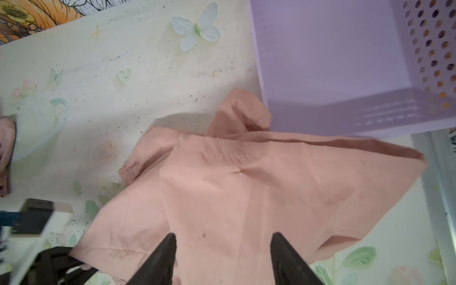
fingertip-to-dusty-pink garment near column 239, row 183 lateral offset:
24mm right.
the dusty-pink garment near column 239, row 183 approach depth from the fingertips:
113mm.
